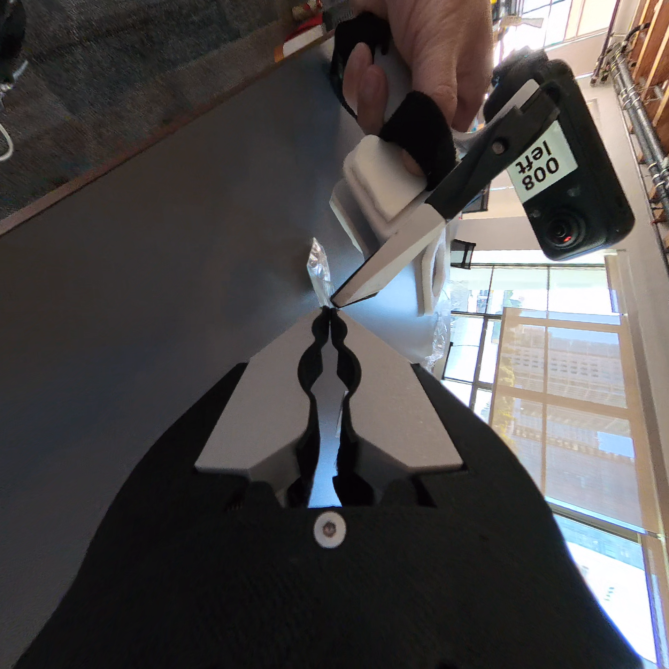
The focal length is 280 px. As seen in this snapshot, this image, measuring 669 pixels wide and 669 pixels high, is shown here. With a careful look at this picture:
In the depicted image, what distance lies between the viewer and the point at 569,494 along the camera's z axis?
2.81 m

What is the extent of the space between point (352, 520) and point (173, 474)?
0.04m

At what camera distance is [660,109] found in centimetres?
430.3

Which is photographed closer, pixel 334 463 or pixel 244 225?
pixel 244 225

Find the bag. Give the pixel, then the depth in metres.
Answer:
[319,271], 0.176 metres

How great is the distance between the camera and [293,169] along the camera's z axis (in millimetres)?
158

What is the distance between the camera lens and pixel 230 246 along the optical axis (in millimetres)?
128

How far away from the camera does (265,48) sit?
1448 millimetres

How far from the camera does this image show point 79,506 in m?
0.09

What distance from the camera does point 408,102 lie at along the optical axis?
0.429 ft

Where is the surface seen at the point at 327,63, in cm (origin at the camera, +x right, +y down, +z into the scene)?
(-0.4, -16.9, 17.5)

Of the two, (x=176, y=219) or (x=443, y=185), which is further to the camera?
(x=443, y=185)

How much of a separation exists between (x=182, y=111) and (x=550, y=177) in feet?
4.74

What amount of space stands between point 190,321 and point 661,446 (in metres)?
4.10

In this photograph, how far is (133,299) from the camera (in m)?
0.10

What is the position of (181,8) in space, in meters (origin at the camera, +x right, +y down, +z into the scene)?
(-0.592, -1.257, 1.083)

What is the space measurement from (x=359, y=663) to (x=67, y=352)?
101 mm

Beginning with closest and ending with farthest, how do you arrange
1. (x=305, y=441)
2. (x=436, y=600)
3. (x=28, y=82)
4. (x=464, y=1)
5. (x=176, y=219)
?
(x=436, y=600)
(x=305, y=441)
(x=176, y=219)
(x=464, y=1)
(x=28, y=82)
